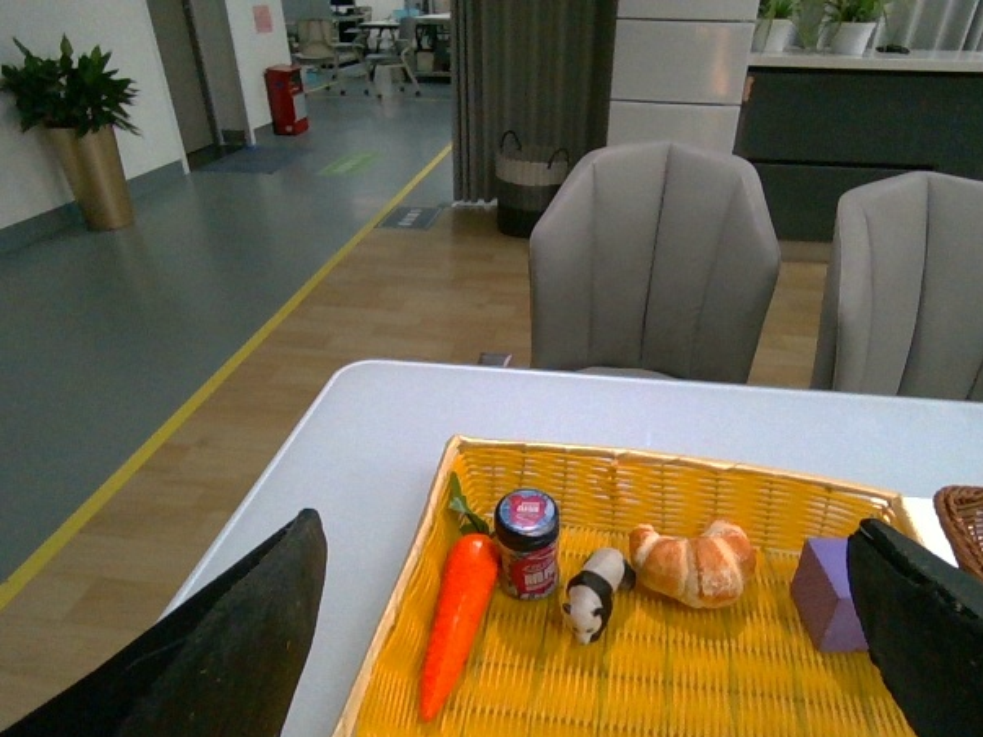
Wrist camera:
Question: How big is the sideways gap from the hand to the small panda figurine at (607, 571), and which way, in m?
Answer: right 0.054 m

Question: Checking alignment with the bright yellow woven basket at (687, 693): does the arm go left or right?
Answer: right

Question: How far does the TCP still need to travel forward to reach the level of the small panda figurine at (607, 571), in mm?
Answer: 265 mm

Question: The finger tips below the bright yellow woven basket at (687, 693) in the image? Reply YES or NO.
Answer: NO

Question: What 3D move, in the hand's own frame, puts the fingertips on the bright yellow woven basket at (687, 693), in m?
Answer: right 0.102 m / down 0.315 m / forward 0.197 m

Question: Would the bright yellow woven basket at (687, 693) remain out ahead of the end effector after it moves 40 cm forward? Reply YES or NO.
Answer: NO

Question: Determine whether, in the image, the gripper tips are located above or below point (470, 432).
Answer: below

